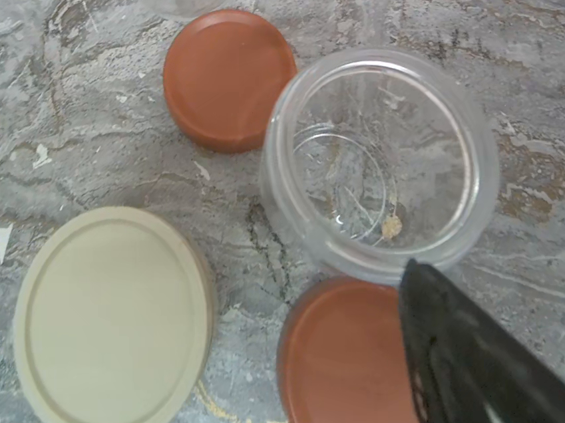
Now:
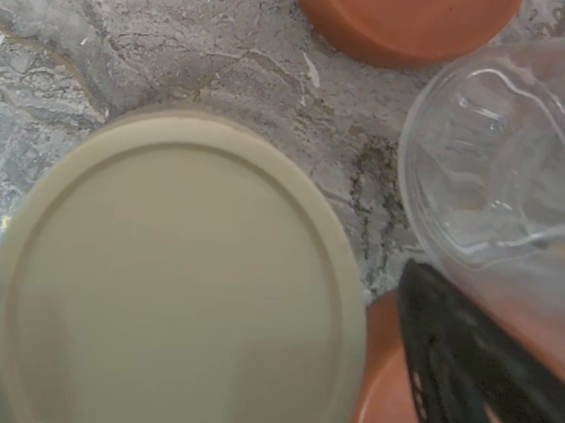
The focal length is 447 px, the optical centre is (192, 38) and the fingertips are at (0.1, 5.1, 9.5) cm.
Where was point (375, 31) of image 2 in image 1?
[219, 133]
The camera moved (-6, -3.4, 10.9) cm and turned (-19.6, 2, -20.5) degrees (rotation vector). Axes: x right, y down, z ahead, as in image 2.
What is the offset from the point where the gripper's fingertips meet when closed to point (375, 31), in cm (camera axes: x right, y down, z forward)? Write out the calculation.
In image 1: (219, 133)
Lens distortion: small
With the camera's turn undone = (219, 133) rotated by (19.6, -2, 20.5) degrees = (196, -18)
Parallax in x = 196 - 375 = -179 px
Pixels from centre = 196 - 192 = 4 px
Depth = (focal length · move right - pixels from centre · move ahead) / parallax = (447 · (-6) - 4 · 10.9) / (-179) = (-2682 - 43.6) / (-179) = -2725.6 / (-179) = 15.2 cm
Right of the camera = (x - centre x) · depth / focal length = (375 - 192) · 15.2 / 447 = 6.2 cm
Down from the camera = (y - centre y) · depth / focal length = (31 - 38) · 15.2 / 447 = -0.2 cm
Offset = (right, down, depth) - fingertips = (6.2, -0.2, 15.2) - (0.1, 5.1, 9.5) = (6.1, -5.3, 5.7) cm
Would the fingertips close on that exact spot? no
